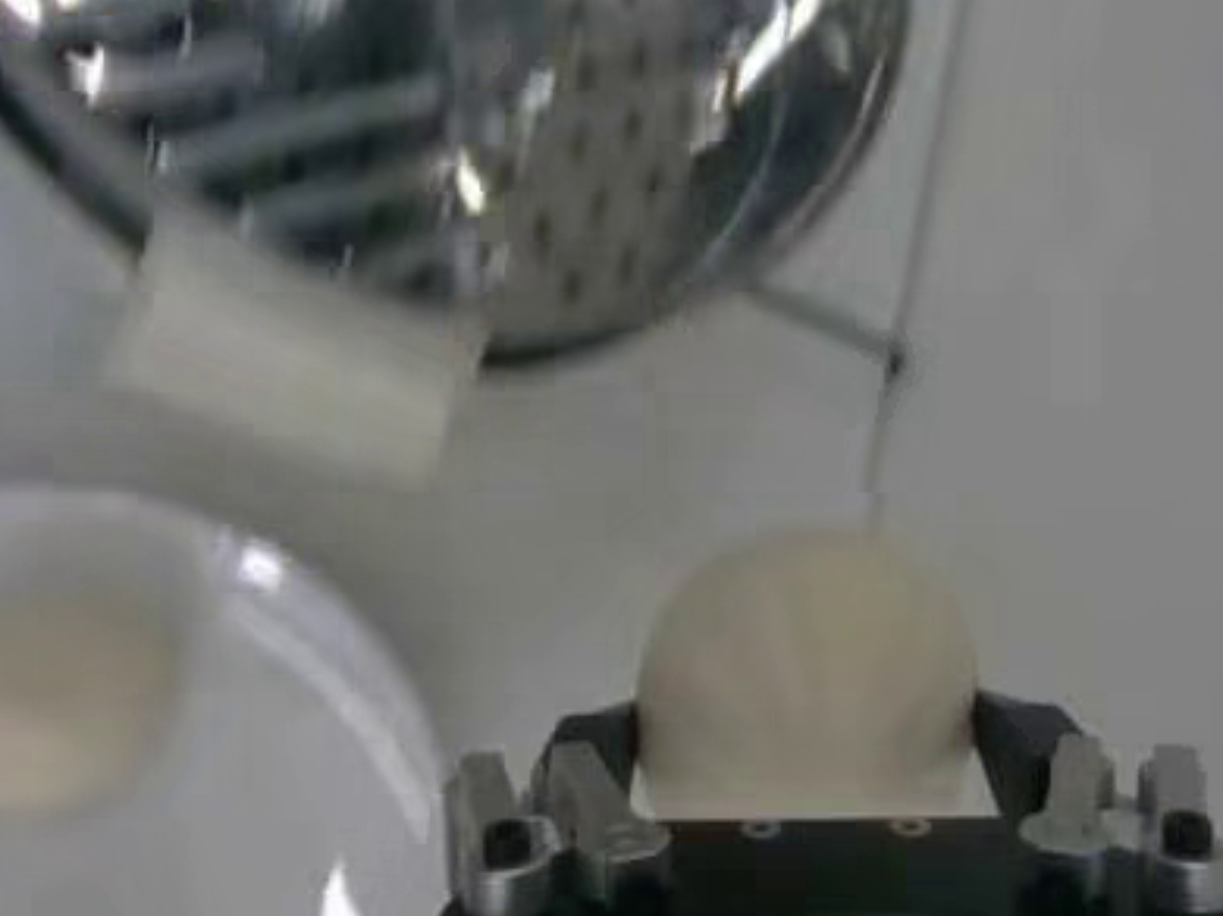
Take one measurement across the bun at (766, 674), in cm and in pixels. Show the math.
Physical size ≈ 7.5 cm
Edge pixels: (637, 677), (976, 670)
Size in pixels = √((976 − 637)² + (677 − 670)²) = 339 px
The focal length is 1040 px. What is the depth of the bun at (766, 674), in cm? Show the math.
Distance = focal length × physical size / size in pixels = 1040 × 7.5 / 339 = 23.0 cm
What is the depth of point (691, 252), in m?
0.369
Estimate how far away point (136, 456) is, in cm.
41.4
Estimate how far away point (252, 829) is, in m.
0.422
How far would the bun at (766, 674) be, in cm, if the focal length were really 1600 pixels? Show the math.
Distance = focal length × physical size / size in pixels = 1600 × 7.5 / 339 = 35.4 cm
